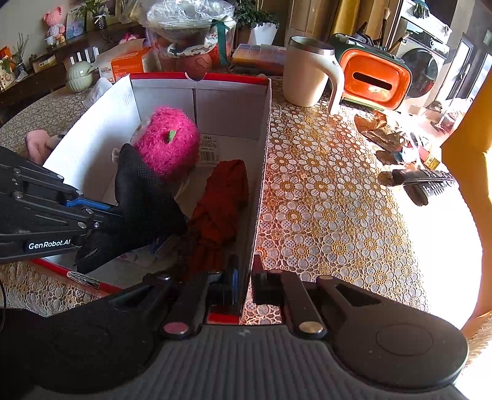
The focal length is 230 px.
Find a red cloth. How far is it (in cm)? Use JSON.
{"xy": [216, 214], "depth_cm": 21.4}
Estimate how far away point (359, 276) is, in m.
0.232
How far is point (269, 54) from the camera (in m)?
0.477
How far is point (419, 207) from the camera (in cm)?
29.5
